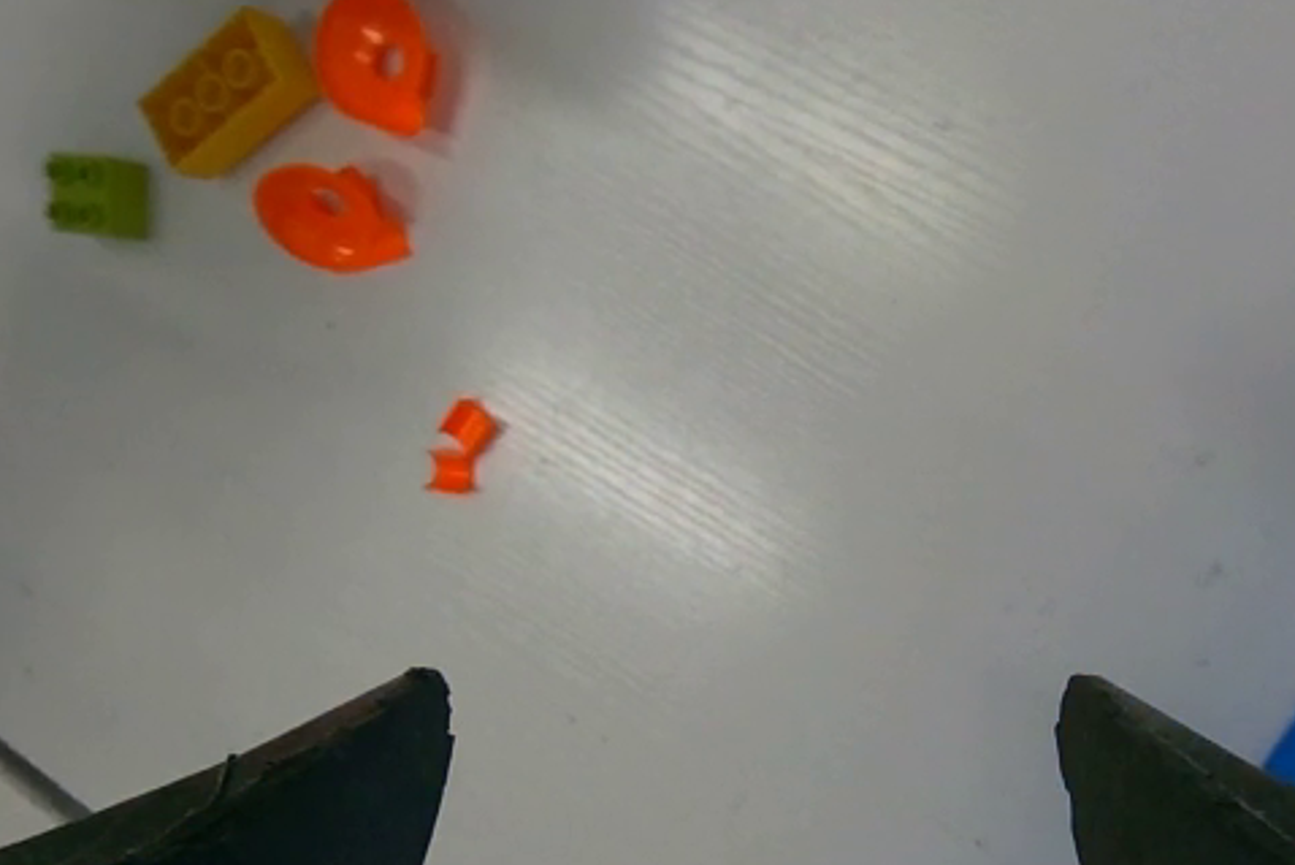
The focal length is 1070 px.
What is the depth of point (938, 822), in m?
0.379
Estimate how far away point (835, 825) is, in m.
0.392
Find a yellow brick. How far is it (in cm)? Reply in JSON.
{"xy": [245, 82], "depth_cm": 39.6}
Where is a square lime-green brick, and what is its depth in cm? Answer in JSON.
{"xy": [101, 196], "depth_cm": 42.5}
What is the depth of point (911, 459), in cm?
36.0
